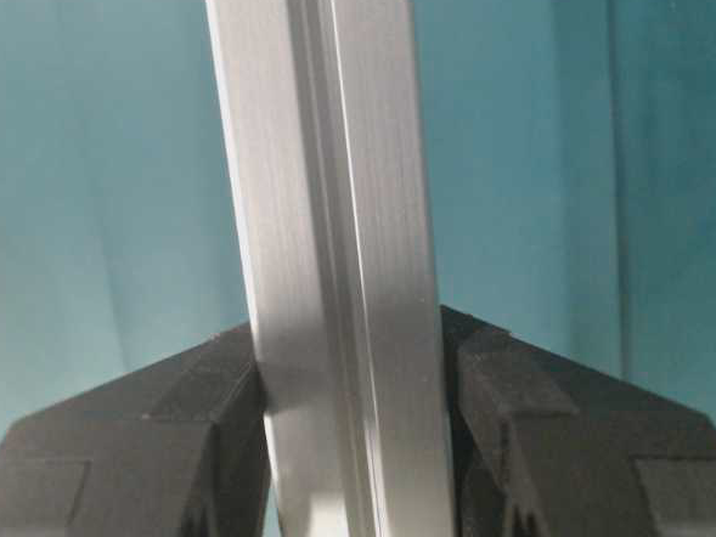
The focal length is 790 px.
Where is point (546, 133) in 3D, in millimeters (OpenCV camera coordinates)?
(115, -83, 487)

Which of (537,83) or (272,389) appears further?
(537,83)

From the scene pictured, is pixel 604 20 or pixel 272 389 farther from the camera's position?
pixel 604 20

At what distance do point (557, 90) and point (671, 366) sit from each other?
196 millimetres

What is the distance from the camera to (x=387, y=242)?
0.115 meters

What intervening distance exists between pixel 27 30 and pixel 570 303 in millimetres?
375

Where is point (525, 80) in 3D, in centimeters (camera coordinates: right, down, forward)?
(10.1, -11.3, 47.9)

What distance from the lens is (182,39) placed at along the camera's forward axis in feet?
1.552

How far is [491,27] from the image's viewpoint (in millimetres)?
473

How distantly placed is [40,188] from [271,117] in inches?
16.96

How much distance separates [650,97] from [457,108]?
0.116m

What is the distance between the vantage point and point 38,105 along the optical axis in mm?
484

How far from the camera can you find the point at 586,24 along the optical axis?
0.472m

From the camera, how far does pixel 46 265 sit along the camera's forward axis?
50.9 cm

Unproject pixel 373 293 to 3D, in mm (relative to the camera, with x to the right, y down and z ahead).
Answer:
(2, 4, 116)

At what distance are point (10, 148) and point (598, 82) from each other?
363 mm

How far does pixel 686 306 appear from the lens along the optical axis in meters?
0.509

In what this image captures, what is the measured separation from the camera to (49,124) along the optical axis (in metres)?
0.487

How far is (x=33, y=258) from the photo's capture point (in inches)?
20.04

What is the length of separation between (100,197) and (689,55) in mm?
369
